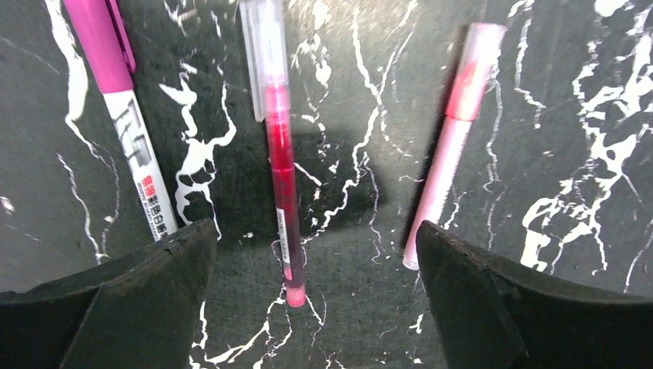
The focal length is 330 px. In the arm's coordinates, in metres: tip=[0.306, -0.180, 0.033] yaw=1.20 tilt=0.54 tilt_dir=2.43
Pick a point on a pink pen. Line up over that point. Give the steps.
Pink pen: at (483, 34)
Where the gripper would land: (309, 213)
Error right in the picture ≈ 0.072 m
Error up in the picture ≈ 0.080 m
Picture right, in the arm's axes = (cos(yaw), sin(yaw)) = (cos(1.20), sin(1.20)) = (0.362, 0.932)
Picture up, in the arm's axes = (-sin(yaw), cos(yaw)) = (-0.932, 0.362)
Move = error right · picture right + error up · picture up = 0.072 · (0.362, 0.932) + 0.080 · (-0.932, 0.362) = (-0.048, 0.096) m
New position = tip + move = (0.306, -0.180) + (-0.048, 0.096) = (0.258, -0.084) m
Distance to move = √((-0.048)² + 0.096²) = 0.107 m
Lined up before the move (within 0.02 m)? 0.107 ≥ 0.02, so no
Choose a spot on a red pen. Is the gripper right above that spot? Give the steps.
Red pen: at (270, 27)
Where the gripper would land: (309, 213)
Error right in the picture ≈ -0.015 m
Error up in the picture ≈ 0.082 m
Picture right, in the arm's axes = (cos(yaw), sin(yaw)) = (cos(1.20), sin(1.20)) = (0.362, 0.932)
Picture up, in the arm's axes = (-sin(yaw), cos(yaw)) = (-0.932, 0.362)
Move = error right · picture right + error up · picture up = -0.015 · (0.362, 0.932) + 0.082 · (-0.932, 0.362) = (-0.082, 0.016) m
New position = tip + move = (0.306, -0.180) + (-0.082, 0.016) = (0.224, -0.164) m
Distance to move = √((-0.082)² + 0.016²) = 0.084 m
Lined up (within 0.02 m)? 0.084 ≥ 0.02, so no
